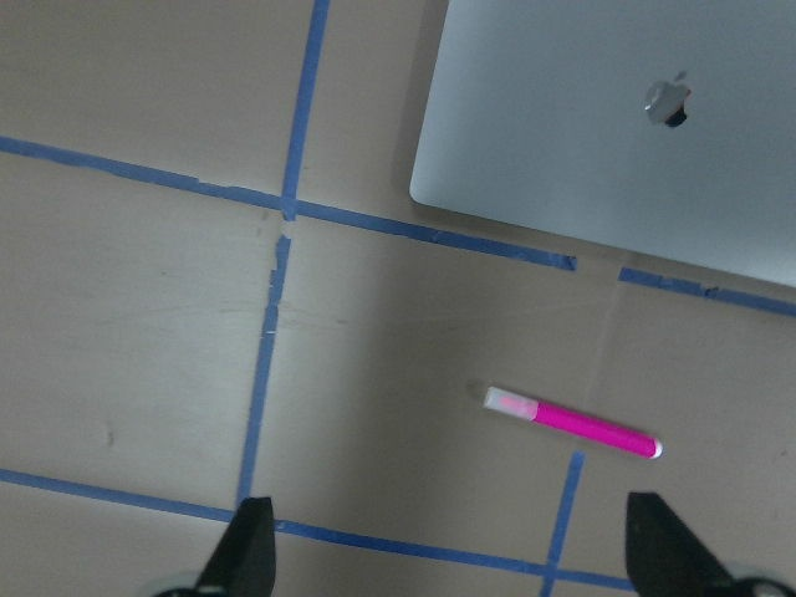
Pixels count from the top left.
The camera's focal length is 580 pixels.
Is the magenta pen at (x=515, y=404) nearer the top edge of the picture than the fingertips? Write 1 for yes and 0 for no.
1

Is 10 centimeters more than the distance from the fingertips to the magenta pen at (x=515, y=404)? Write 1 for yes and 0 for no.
0

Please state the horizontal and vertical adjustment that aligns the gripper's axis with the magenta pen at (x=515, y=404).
6.9 centimeters right / 4.7 centimeters down

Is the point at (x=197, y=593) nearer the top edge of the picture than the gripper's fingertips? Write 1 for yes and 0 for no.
0

